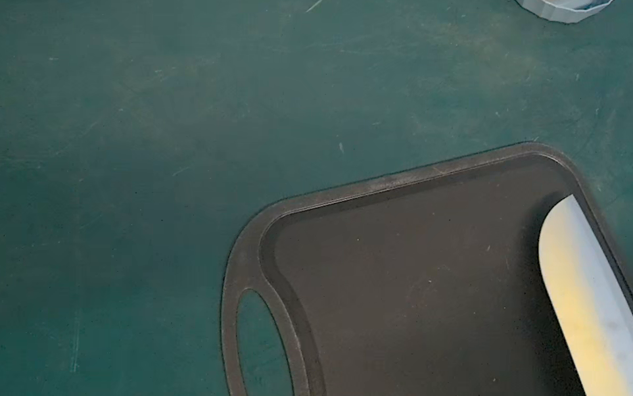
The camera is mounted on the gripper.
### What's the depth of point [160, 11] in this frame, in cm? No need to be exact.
36 cm

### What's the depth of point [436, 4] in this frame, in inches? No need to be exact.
16 in

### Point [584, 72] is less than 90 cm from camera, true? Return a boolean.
true

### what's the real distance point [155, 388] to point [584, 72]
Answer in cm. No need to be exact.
42 cm

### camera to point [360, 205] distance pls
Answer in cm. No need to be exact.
33 cm

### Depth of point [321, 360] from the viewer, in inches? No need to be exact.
11 in

